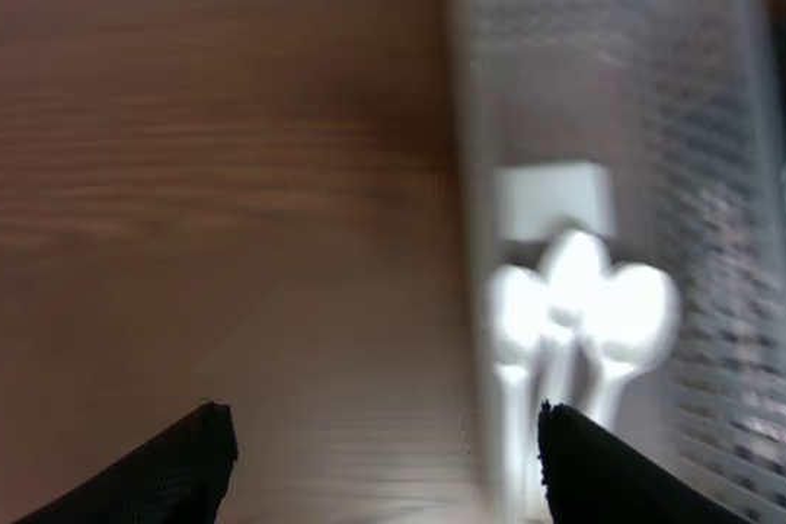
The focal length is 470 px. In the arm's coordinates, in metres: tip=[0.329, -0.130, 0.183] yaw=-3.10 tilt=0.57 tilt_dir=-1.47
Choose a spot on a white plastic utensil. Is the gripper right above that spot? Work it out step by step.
White plastic utensil: at (633, 312)
Going straight down, the gripper lands at: (390, 354)
Gap right in the picture ~ 0.142 m
Gap up in the picture ~ 0.027 m
Picture right, in the arm's axes = (cos(yaw), sin(yaw)) = (cos(-3.10), sin(-3.10)) = (-0.999, -0.042)
Picture up, in the arm's axes = (-sin(yaw), cos(yaw)) = (0.042, -0.999)
Move = gap right * picture right + gap up * picture up = 0.142 * (-0.999, -0.042) + 0.027 * (0.042, -0.999) = (-0.141, -0.033) m
New position = tip + move = (0.329, -0.130) + (-0.141, -0.033) = (0.188, -0.163) m
Distance to move = sqrt((-0.141)**2 + (-0.033)**2) = 0.145 m
Lined up (within 0.02 m)? 0.145 >= 0.02, so no
